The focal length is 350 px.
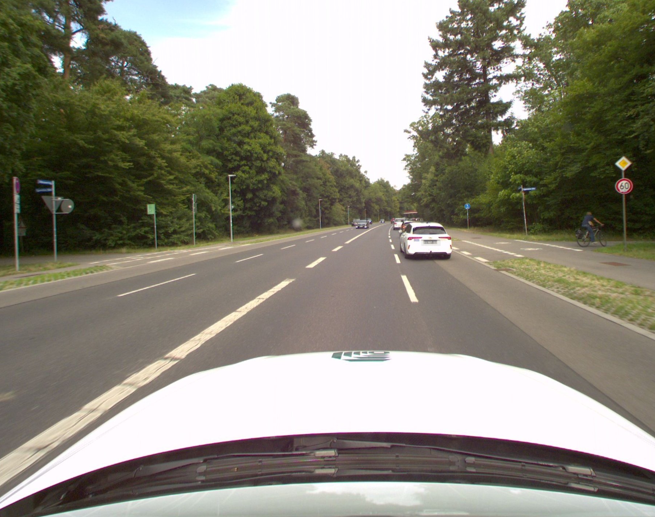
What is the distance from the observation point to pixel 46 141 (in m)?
21.8

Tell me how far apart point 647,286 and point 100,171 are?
1012 inches

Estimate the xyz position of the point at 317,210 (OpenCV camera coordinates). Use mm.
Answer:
(-1916, -10807, 78905)

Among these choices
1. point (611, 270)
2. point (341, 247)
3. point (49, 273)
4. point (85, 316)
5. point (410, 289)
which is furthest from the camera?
point (341, 247)

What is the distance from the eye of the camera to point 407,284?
8.31 meters

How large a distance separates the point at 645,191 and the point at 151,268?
2781 cm

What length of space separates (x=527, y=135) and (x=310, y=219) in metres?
45.4

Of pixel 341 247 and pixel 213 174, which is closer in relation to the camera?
pixel 341 247

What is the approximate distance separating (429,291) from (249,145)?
30693 mm

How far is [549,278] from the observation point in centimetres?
848

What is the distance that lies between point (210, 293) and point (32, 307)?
9.74 feet

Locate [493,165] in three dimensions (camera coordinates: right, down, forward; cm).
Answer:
(1713, -941, 3443)

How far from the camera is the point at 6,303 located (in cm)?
731

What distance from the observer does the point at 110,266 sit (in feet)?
45.3

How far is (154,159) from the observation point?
25664 mm

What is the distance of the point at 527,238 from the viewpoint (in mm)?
21609

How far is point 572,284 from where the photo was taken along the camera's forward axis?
773 cm

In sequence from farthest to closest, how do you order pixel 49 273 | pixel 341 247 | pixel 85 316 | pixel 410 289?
pixel 341 247
pixel 49 273
pixel 410 289
pixel 85 316

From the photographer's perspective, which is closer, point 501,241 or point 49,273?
point 49,273

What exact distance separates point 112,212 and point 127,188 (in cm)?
200

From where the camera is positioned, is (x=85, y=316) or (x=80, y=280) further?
(x=80, y=280)

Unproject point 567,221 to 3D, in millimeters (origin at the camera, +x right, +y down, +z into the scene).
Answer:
(17627, -2648, 24424)

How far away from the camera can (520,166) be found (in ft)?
83.9
